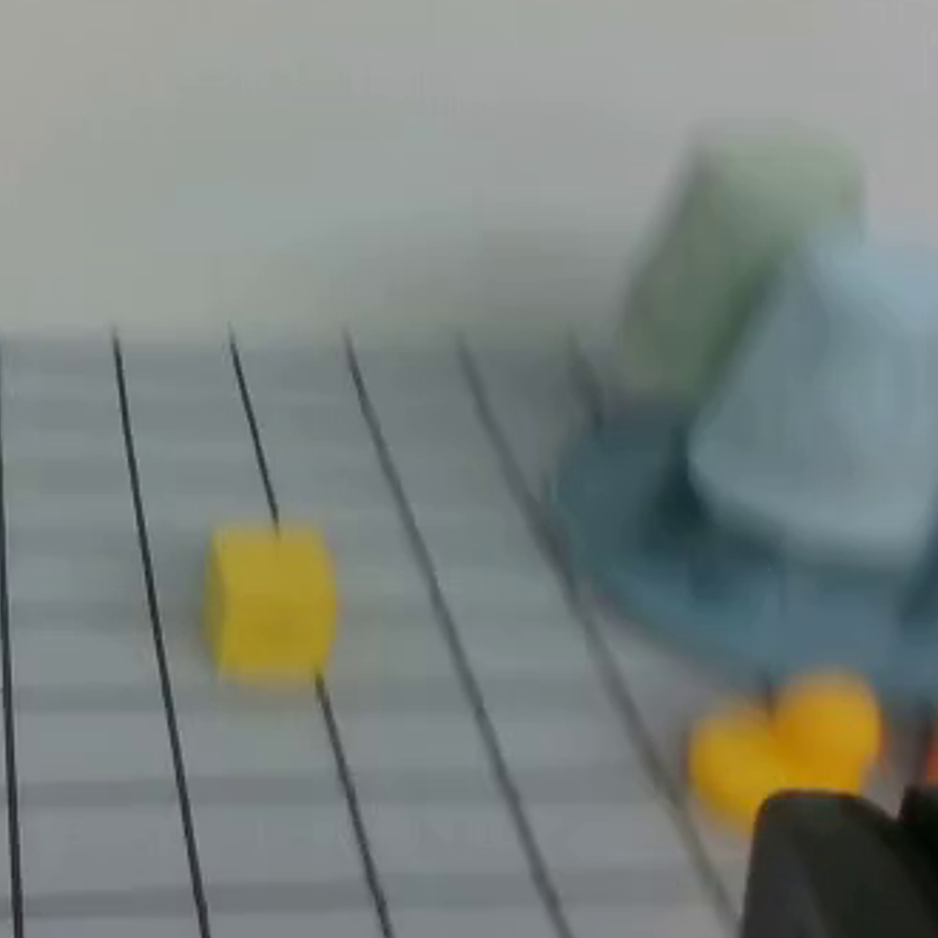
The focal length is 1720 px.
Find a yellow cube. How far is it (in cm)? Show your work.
Position in the image: (274, 598)
Edge pixels: (267, 684), (274, 525)
Size in the image = sqrt((274 - 267)**2 + (684 - 525)**2) = 159 px
True size ~ 5.1 cm
Distance from the camera = focal length * true size / size in the image = 1720 * 5.1 / 159 = 55.2 cm
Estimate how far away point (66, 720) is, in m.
0.525
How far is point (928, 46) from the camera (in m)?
0.688
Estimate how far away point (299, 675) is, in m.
0.553
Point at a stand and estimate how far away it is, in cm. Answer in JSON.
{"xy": [649, 558], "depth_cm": 63.3}
